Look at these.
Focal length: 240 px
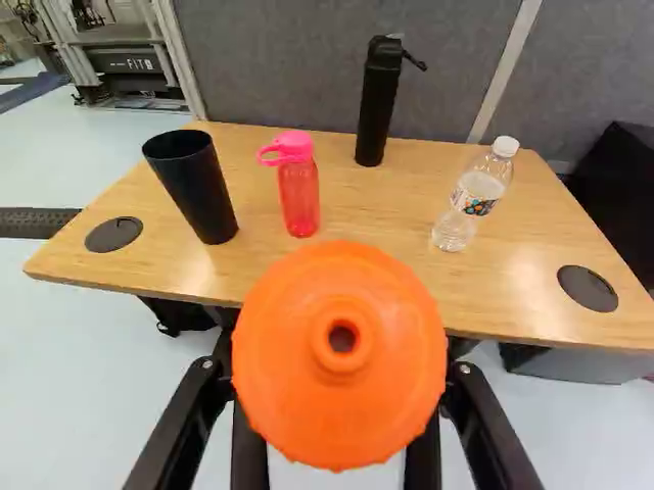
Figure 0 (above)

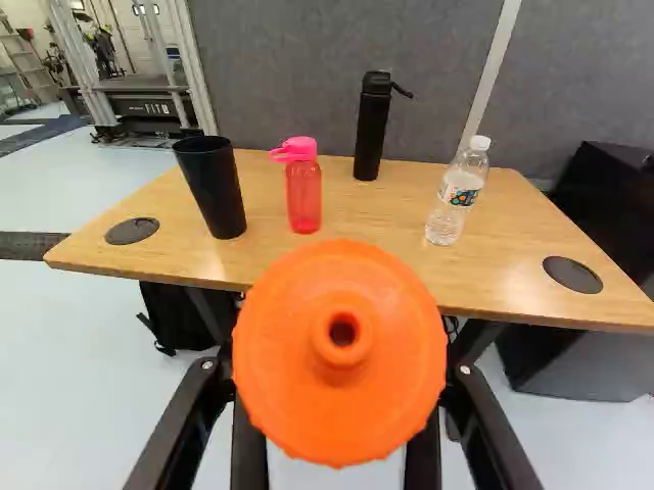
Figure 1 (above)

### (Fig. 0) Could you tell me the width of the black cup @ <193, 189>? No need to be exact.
For the black cup @ <193, 189>, the width is 8 cm.

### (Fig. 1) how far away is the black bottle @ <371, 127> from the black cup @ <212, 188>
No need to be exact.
The vector from the black cup @ <212, 188> to the black bottle @ <371, 127> has a length of 40 cm.

